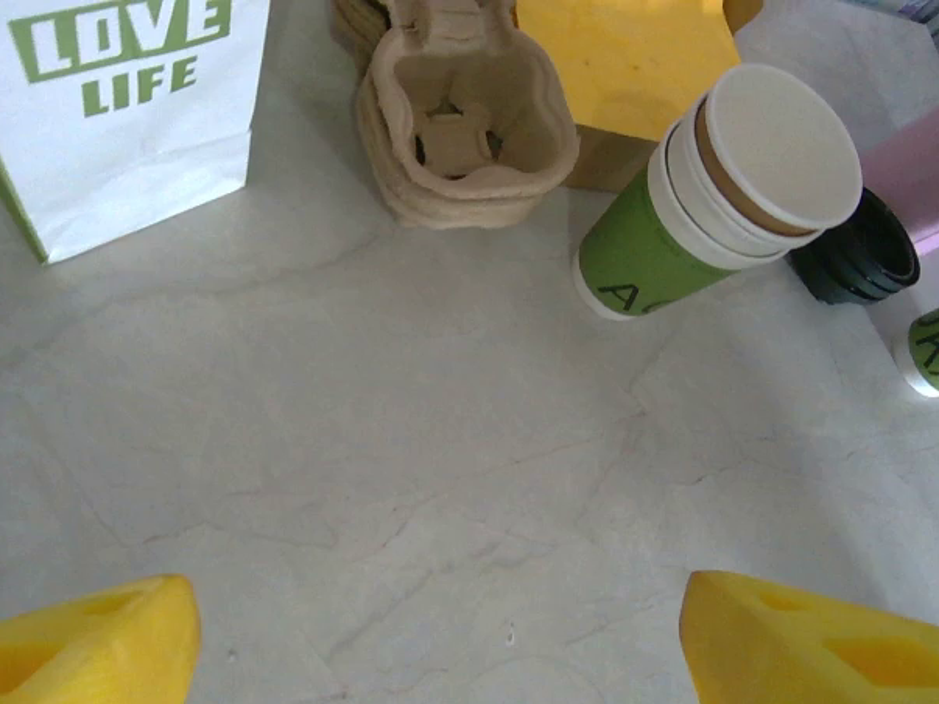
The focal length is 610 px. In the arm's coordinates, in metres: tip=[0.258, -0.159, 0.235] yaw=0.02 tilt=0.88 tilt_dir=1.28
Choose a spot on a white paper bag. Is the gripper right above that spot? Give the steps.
White paper bag: pixel (101, 112)
Where the gripper would land: (273, 609)
Error right in the image ≈ -0.090 m
Error up in the image ≈ 0.176 m
Image right, in the arm's axes = (cos(yaw), sin(yaw)) = (cos(0.02), sin(0.02)) = (1.000, 0.020)
Image up, in the arm's axes = (-sin(yaw), cos(yaw)) = (-0.020, 1.000)
Move = error right · image right + error up · image up = -0.090 · (1.000, 0.020) + 0.176 · (-0.020, 1.000) = (-0.094, 0.174) m
Target = tip + move = (0.258, -0.159) + (-0.094, 0.174) = (0.164, 0.015) m
Distance to move = √((-0.094)² + 0.174²) = 0.198 m
Lined up (within 0.02 m)? 0.198 ≥ 0.02, so no
